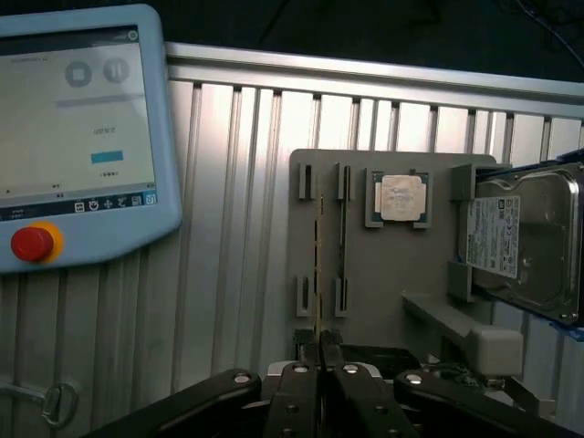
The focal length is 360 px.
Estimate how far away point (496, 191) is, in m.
0.293
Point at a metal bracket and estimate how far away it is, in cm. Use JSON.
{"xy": [57, 401], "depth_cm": 35.8}
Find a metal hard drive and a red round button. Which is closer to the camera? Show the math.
Metal hard drive: pixel (520, 241), depth ≈ 26.1 cm
Red round button: pixel (31, 244), depth ≈ 29.8 cm
Comparison: 26.1 < 29.8
Closer: metal hard drive
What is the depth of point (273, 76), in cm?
35.9
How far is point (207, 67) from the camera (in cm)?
35.7
